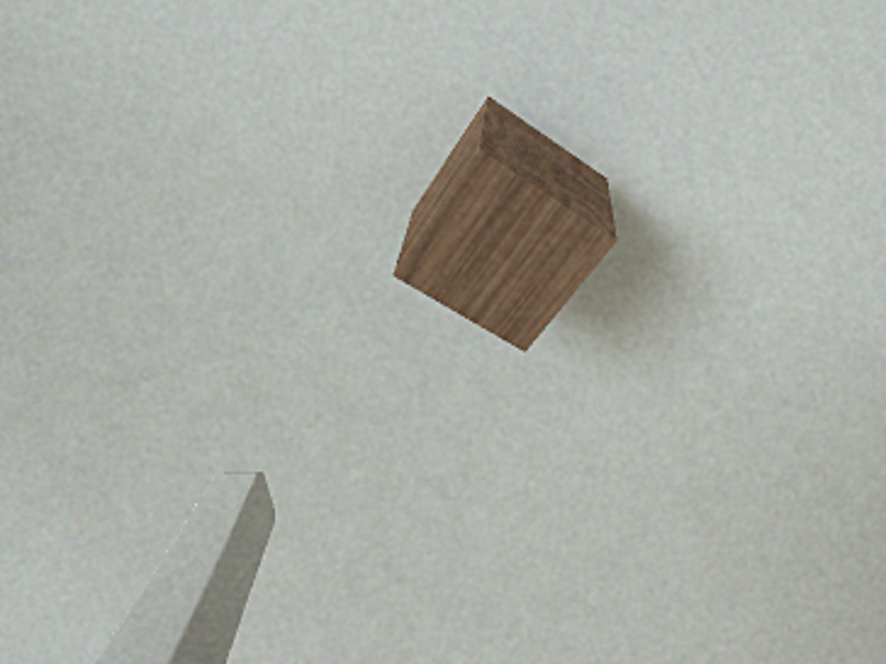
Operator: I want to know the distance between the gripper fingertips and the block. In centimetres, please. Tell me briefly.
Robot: The distance from the fingertips to the block is 11.9cm.
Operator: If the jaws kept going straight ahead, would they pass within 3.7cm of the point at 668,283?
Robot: Nope
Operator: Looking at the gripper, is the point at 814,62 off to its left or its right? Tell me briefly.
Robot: From the hand's current position, the point at 814,62 is to the right.
